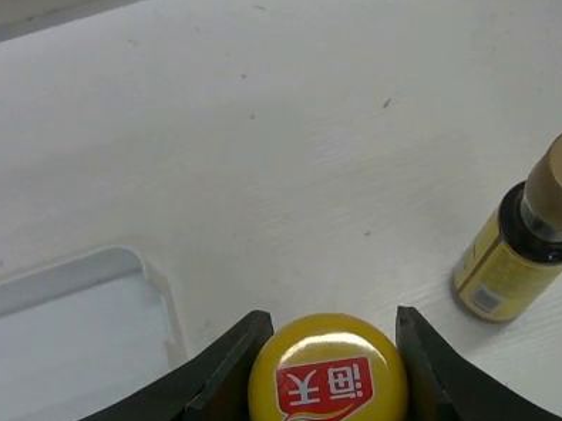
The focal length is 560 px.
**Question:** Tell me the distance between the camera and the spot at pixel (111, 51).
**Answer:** roughly 40.3 centimetres

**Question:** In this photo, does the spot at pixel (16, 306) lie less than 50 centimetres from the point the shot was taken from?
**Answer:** yes

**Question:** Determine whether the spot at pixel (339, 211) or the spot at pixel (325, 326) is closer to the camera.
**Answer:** the spot at pixel (325, 326)

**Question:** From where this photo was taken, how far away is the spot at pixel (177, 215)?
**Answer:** roughly 34.8 centimetres

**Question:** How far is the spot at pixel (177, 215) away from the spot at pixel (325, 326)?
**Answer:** roughly 24.9 centimetres

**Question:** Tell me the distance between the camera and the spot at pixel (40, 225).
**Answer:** roughly 35.7 centimetres

